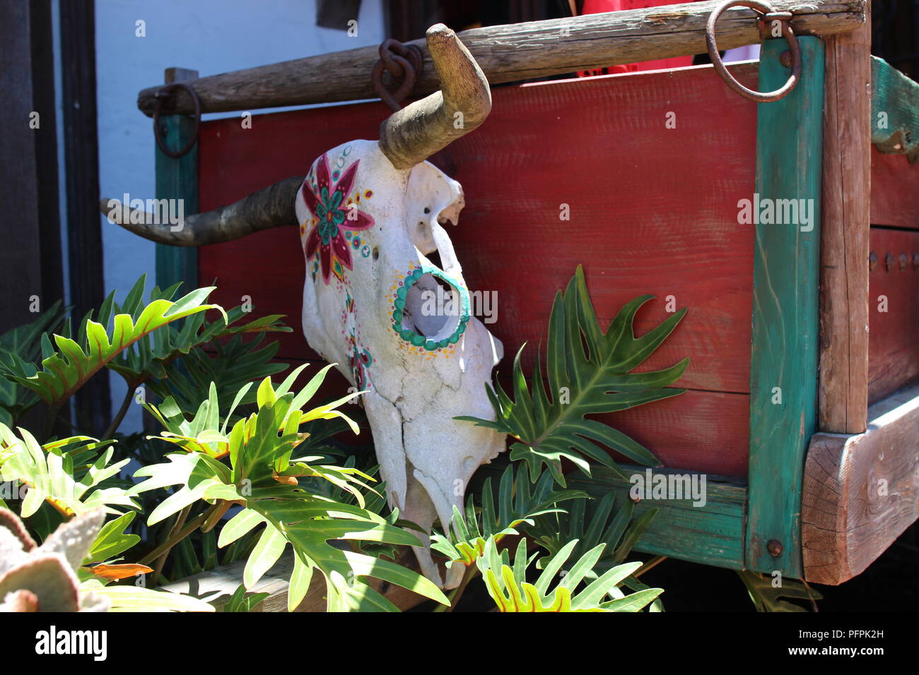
Operator: I'd like the distance from the camera to the curved horn @ [213, 220]. (in centimetres) Answer in a sentence.
Robot: I'd say 165 cm.
Operator: How long is it, the rusty iron ring @ [170, 104], in centimetres? Tell me briefly.
Robot: Best guess, 11 cm.
Operator: What's the depth to the bull skull @ [388, 287], in centimetres? Answer in a sentence.
Robot: It's roughly 146 cm from the lens.
Operator: How far from the camera would you say the rusty iron ring @ [170, 104] is, in centimetres? Tell me briefly.
Robot: Depth: 185 cm.
Operator: What depth does the camera see the green philodendron leaf @ [281, 495] at, in centimetres? Tell me briefly.
Robot: Close to 130 cm.
